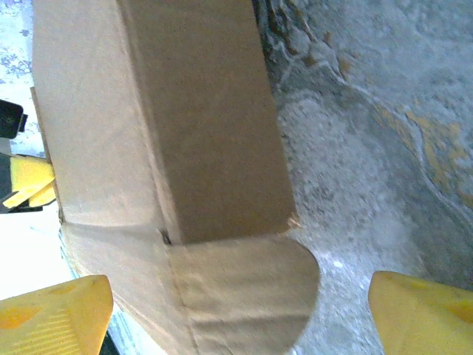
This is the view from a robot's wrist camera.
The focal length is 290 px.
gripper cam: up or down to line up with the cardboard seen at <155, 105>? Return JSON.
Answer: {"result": "up"}
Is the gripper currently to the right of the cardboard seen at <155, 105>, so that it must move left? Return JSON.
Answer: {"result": true}
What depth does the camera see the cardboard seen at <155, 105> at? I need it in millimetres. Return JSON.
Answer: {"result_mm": 85}
